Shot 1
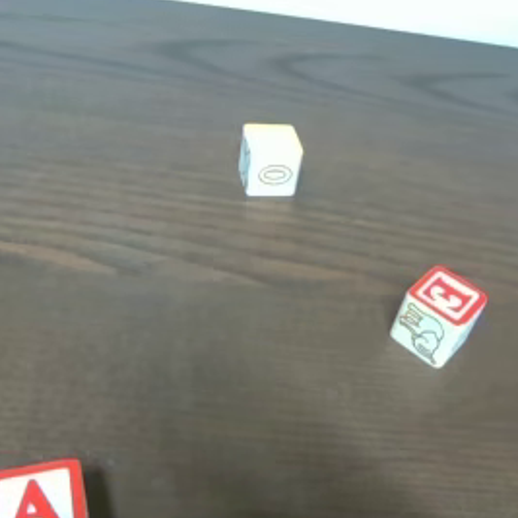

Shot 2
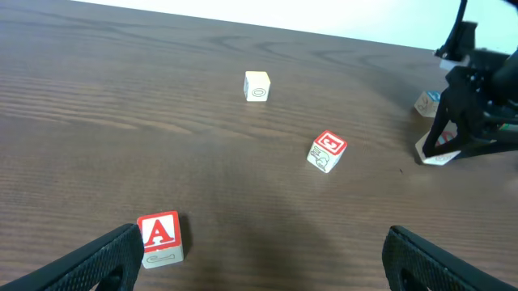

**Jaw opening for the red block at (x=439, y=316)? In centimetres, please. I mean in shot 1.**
3.3

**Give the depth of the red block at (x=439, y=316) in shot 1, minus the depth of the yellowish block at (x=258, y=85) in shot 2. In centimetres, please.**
-7.3

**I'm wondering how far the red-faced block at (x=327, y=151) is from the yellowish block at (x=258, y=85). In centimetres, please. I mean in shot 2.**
13.7

